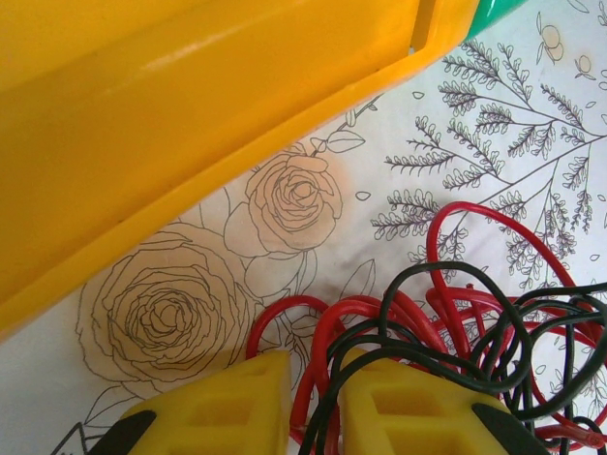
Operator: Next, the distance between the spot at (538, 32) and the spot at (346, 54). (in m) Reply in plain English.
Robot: A string stretched from the spot at (538, 32) to the spot at (346, 54) would measure 0.115 meters.
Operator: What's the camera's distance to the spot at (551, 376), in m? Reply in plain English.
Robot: From the viewpoint of this photo, the spot at (551, 376) is 0.134 meters away.
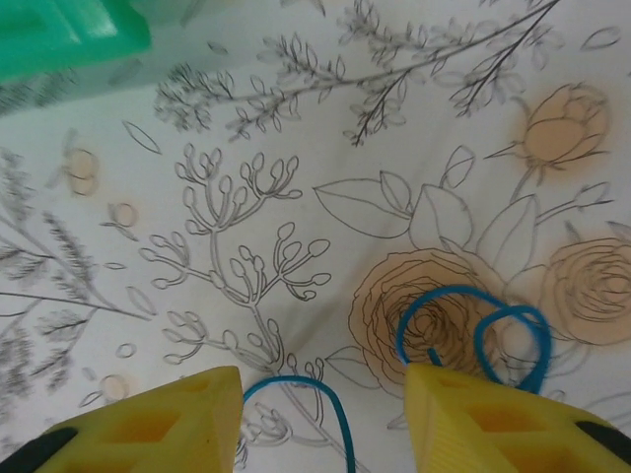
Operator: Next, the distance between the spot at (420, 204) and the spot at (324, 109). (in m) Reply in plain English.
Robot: A string stretched from the spot at (420, 204) to the spot at (324, 109) would measure 0.034 meters.
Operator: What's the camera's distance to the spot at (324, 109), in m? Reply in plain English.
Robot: From the viewpoint of this photo, the spot at (324, 109) is 0.098 meters away.
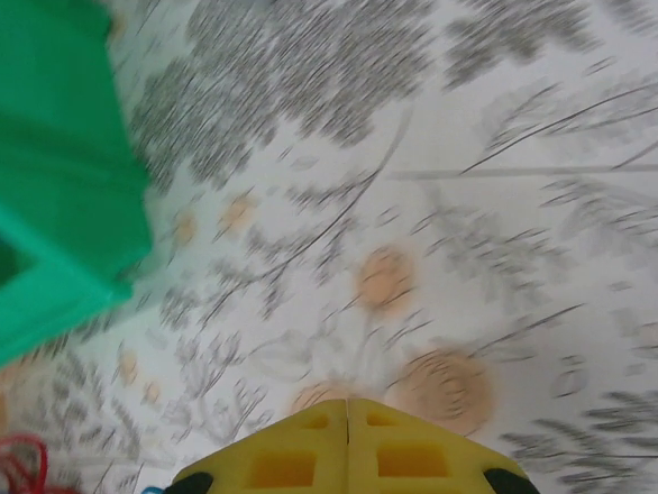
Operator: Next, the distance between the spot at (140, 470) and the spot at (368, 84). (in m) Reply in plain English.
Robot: A string stretched from the spot at (140, 470) to the spot at (368, 84) would measure 0.183 meters.
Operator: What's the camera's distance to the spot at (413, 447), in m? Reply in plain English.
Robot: From the viewpoint of this photo, the spot at (413, 447) is 0.070 meters away.
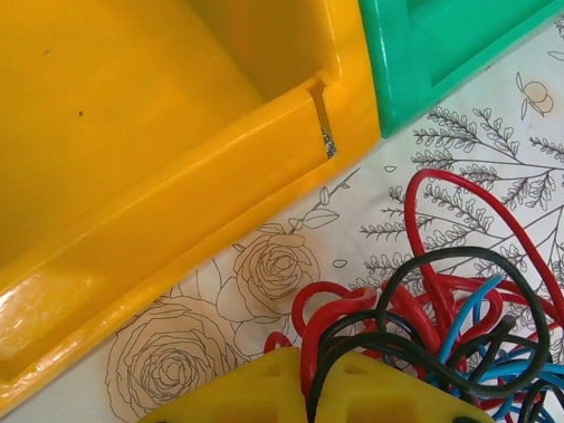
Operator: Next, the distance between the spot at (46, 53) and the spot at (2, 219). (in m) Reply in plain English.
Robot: A string stretched from the spot at (46, 53) to the spot at (2, 219) would measure 0.055 meters.
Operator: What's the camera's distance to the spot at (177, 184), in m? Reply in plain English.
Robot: From the viewpoint of this photo, the spot at (177, 184) is 0.096 meters away.
